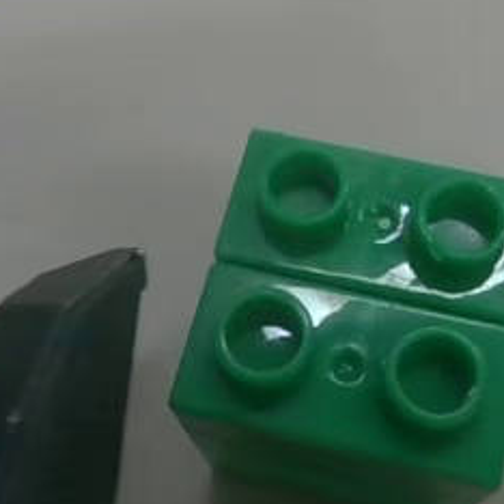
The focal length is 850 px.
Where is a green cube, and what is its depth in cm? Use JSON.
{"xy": [365, 337], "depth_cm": 8.5}
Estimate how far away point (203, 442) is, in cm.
9.3
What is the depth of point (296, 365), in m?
0.082
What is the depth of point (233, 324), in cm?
8.5
